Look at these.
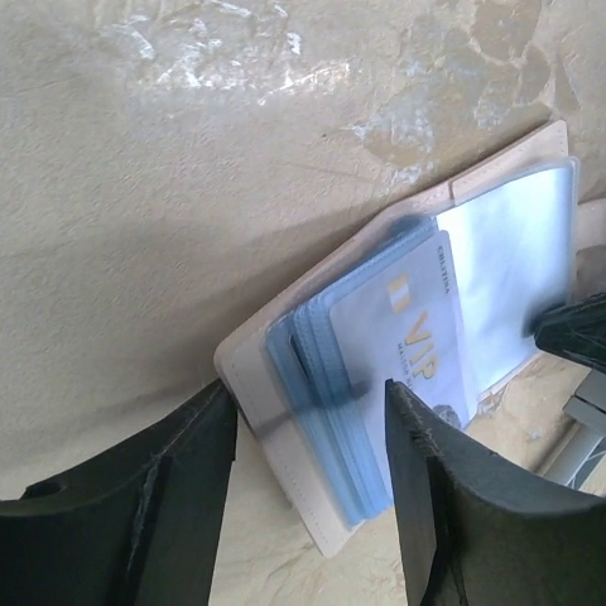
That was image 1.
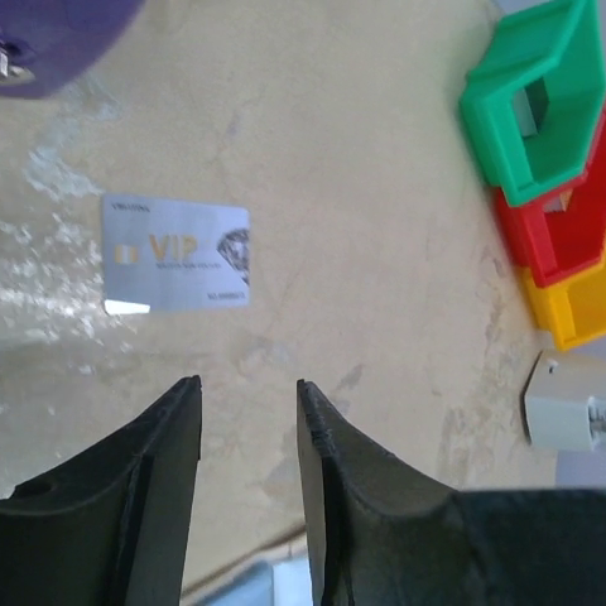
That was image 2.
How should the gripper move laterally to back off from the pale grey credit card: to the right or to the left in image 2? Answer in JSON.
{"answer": "right"}
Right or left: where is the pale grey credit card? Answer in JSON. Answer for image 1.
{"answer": "right"}
